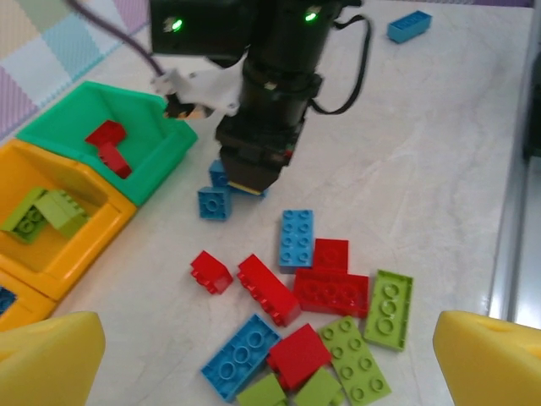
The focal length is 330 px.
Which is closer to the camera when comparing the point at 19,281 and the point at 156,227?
the point at 19,281

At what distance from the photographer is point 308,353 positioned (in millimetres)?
249

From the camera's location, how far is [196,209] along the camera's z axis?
0.390 m

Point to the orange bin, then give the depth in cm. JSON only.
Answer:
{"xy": [93, 233], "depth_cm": 34.2}

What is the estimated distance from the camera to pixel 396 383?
0.839 ft

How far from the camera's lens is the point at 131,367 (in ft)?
0.963

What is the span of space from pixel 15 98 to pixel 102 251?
403 millimetres

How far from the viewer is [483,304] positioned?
0.281m

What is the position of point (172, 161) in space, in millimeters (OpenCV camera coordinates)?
(-113, -52, 401)

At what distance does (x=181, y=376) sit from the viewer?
0.282 metres

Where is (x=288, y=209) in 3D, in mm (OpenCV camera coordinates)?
(26, 6, 370)

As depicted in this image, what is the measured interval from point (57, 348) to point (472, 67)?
0.572 meters

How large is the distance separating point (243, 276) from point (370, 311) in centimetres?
11.4

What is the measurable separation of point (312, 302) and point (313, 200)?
0.123 m

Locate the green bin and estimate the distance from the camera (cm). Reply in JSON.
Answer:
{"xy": [161, 148], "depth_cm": 39.5}

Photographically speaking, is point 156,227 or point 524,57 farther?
point 524,57

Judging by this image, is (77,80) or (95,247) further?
(77,80)

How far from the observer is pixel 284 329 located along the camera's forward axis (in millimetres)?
293

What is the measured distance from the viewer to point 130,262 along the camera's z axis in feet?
1.179
